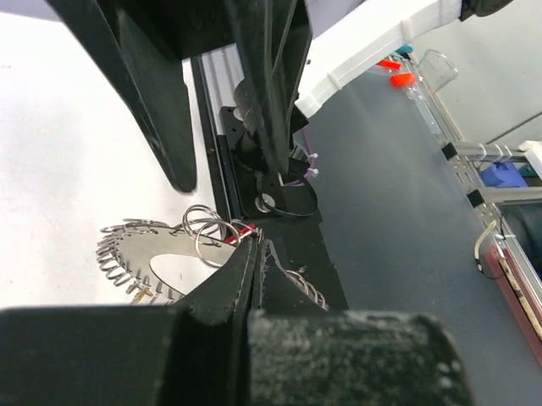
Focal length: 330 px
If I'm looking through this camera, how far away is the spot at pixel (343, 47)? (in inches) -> 13.9 in
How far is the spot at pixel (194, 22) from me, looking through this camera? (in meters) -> 0.151 m
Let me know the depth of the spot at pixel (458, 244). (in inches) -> 23.5 in
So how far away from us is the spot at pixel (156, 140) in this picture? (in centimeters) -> 13.3 cm
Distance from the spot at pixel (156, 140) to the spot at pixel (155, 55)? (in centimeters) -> 3.8 cm
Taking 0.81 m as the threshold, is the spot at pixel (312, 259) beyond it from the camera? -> no
